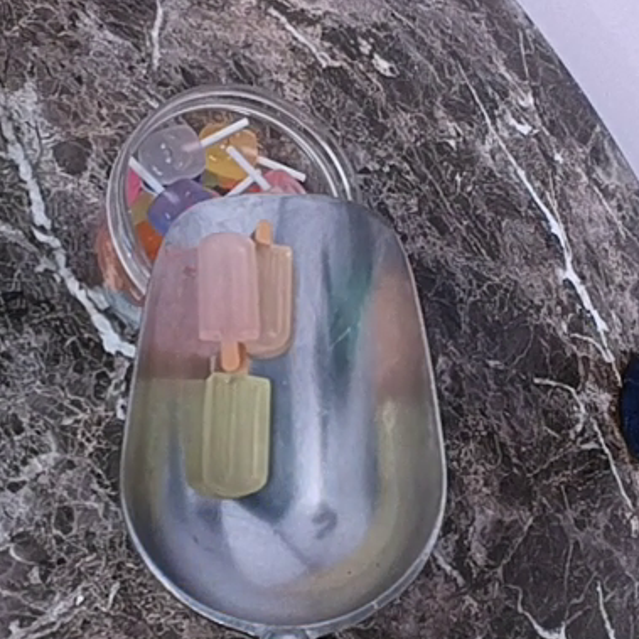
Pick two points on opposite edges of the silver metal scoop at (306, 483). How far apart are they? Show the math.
Physical span ≈ 5.6 cm
Opposite edges: (122, 483), (444, 483)
Span in the image = 444 - 122 = 322 px
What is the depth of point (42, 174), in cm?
20.3
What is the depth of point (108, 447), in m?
0.21
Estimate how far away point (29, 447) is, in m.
0.20
